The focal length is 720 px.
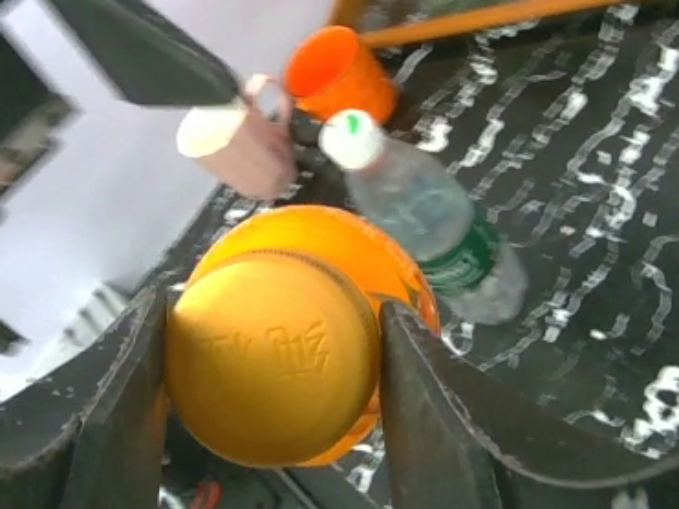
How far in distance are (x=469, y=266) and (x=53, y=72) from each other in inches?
19.71

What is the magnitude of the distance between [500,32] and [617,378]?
36.8 centimetres

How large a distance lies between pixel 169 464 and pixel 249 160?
0.975ft

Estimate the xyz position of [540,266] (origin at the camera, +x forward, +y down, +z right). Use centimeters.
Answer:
(57.0, 0.8, 15.6)

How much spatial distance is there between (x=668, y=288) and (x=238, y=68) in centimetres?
56.3

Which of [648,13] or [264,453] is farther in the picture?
[648,13]

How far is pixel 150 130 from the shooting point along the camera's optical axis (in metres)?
0.830

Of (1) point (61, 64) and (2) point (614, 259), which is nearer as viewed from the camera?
(2) point (614, 259)

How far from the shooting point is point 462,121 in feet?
2.237

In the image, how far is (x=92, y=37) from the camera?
0.752 feet

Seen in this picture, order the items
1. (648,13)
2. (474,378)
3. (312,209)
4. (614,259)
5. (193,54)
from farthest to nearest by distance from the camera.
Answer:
(648,13) > (614,259) > (193,54) > (312,209) > (474,378)

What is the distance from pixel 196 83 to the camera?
8.54 inches

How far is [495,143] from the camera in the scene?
0.648 meters

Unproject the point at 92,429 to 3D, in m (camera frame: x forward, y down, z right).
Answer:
(0.082, 0.020, -0.029)

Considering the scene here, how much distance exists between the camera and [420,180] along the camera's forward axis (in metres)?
0.444

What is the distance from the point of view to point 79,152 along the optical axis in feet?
2.583

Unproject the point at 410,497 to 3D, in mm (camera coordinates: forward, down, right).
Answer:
(117, 38, 11)

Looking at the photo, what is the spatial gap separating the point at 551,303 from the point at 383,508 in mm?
199

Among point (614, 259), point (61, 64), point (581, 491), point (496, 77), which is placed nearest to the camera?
point (581, 491)

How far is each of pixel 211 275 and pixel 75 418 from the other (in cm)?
5.3

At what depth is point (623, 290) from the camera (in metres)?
0.527

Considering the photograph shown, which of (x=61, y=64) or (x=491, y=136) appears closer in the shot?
(x=491, y=136)

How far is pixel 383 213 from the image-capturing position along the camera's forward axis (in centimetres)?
44.6
